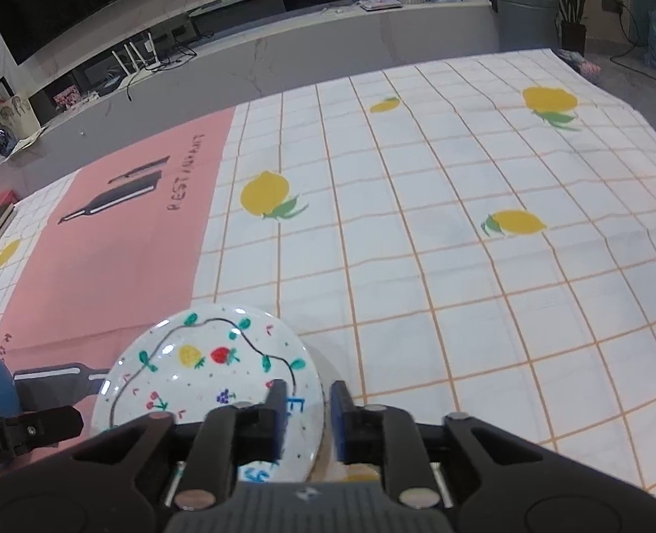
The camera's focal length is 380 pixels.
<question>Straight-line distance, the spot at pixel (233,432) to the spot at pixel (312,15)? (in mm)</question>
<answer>I'd say 1727mm.</answer>
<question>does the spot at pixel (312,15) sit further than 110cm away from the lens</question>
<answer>Yes</answer>
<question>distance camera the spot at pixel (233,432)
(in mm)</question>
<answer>78mm, roughly.</answer>
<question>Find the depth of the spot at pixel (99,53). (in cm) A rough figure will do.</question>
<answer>139cm or so.</answer>
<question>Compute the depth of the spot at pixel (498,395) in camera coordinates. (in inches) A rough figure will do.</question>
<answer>Maybe 7in.</answer>
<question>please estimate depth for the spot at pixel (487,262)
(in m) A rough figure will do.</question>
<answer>Depth: 0.25m.</answer>
